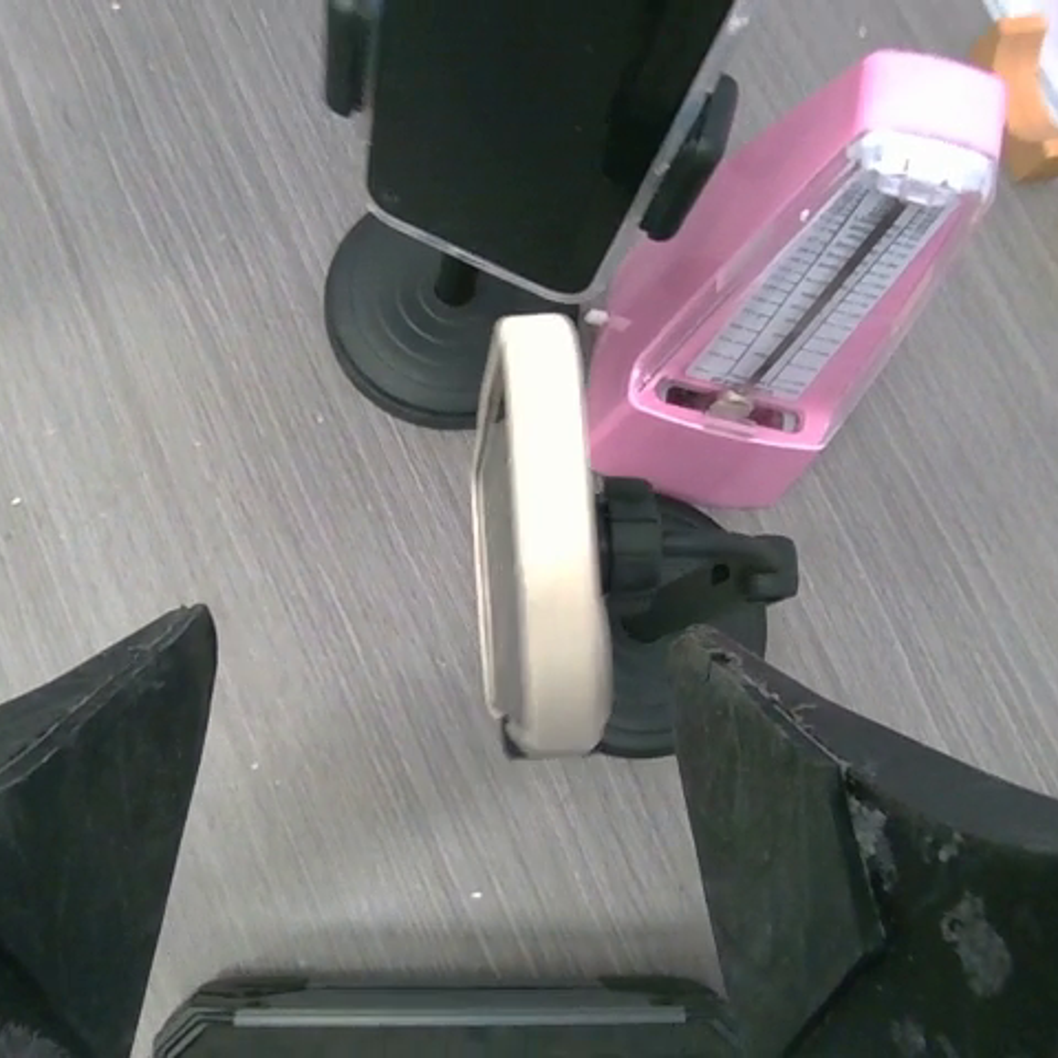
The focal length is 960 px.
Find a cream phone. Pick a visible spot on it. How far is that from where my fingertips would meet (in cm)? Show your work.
Where the fingertips would meet: at (435, 640), depth ≈ 14.9 cm
Cream phone: at (543, 530), depth ≈ 15.1 cm
Forward = object depth − fingertip depth = 15.1 − 14.9 = 0.2 cm
Right of the fingertips ≈ 1.7 cm
Down from the fingertips ≈ -1.7 cm
Total distance = √(forward² + right² + down²) = √(0.2² + 1.7² + (-1.7)²) = 2.4 cm
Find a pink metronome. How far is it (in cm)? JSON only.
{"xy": [794, 287], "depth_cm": 28.6}
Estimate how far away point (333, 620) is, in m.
0.401
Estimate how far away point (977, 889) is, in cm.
6.2
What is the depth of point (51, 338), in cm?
41.4
